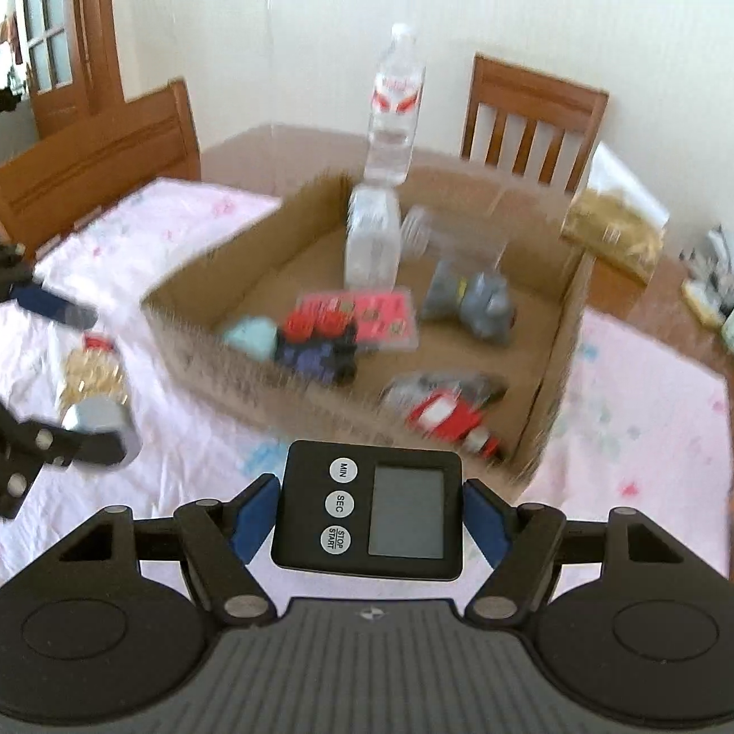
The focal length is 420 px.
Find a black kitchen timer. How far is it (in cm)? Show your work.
Pixel: (368, 508)
Edges: (278, 504), (462, 519)
Span in the image = sqrt((462 - 278)^2 + (519 - 504)^2) = 185 px
Physical span ≈ 5.3 cm
Distance from the camera = focal length * physical span / span in the image = 420 * 5.3 / 185 = 12.0 cm
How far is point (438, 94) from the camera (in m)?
1.032
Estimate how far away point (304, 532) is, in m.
0.112
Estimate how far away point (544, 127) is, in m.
0.945
